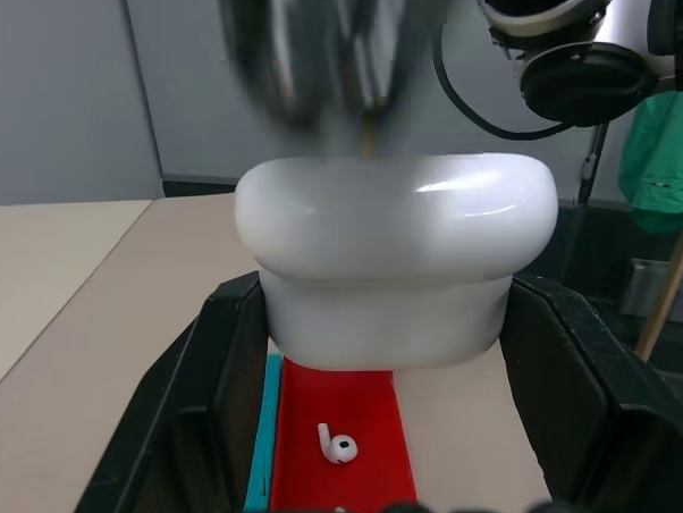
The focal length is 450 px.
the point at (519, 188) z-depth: 7.1 cm
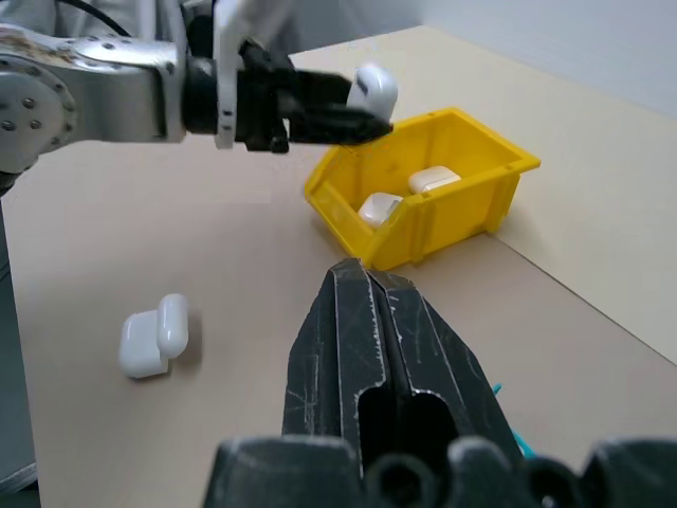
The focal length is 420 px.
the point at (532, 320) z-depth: 33.5 cm
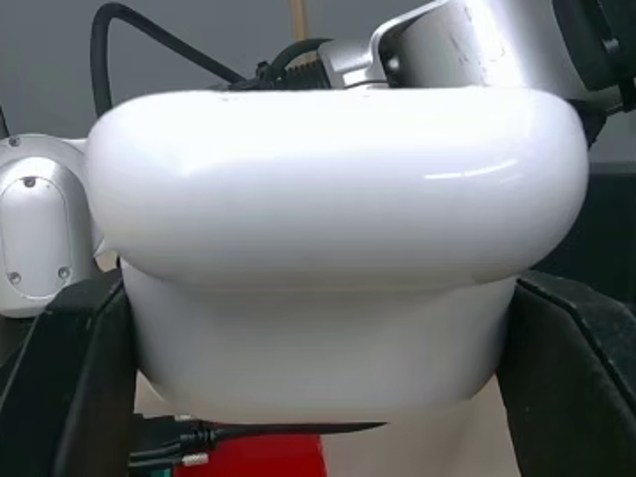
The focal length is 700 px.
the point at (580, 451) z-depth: 7.5 cm
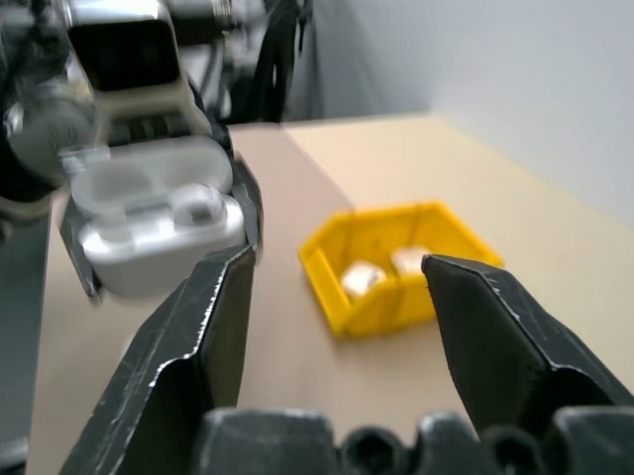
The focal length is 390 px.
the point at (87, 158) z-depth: 15.2 cm
